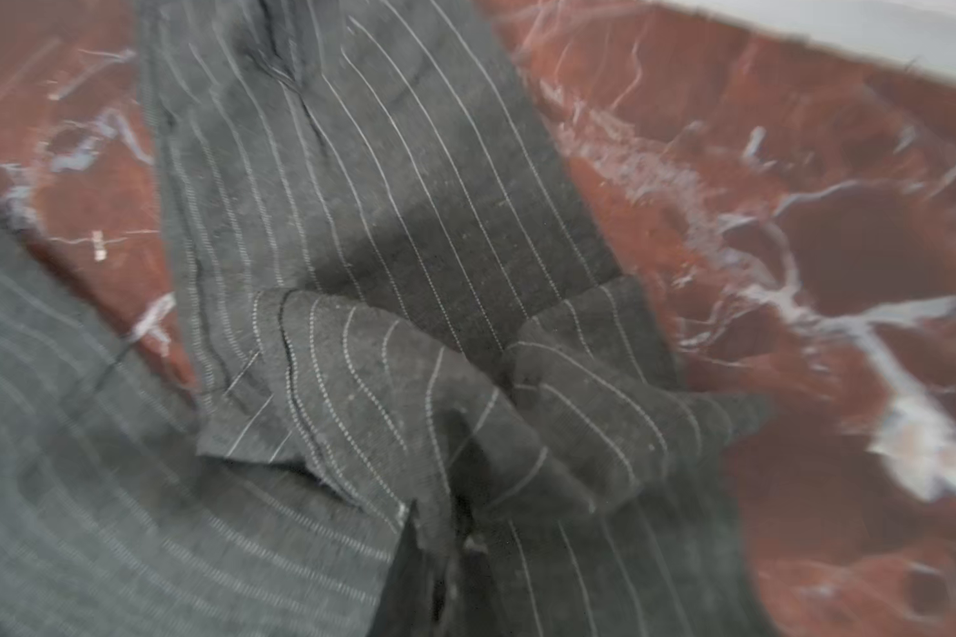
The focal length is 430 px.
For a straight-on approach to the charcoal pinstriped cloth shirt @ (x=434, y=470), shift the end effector 0 centimetres right and 1 centimetre up.
